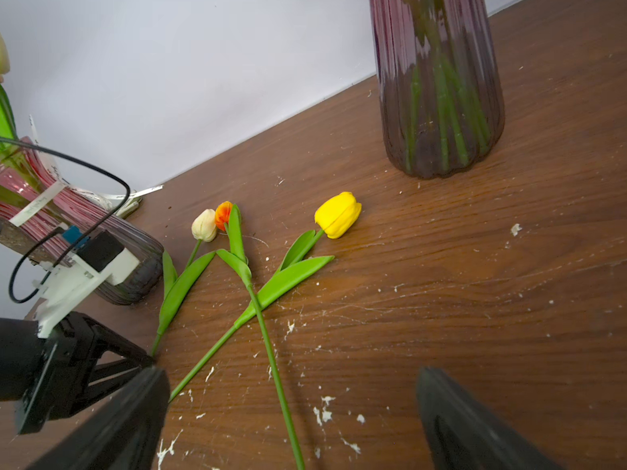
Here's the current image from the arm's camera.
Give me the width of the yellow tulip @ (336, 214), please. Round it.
About 4cm
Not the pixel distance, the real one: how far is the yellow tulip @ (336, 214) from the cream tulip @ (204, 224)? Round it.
About 21cm
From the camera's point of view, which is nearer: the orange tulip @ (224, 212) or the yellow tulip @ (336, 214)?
The yellow tulip
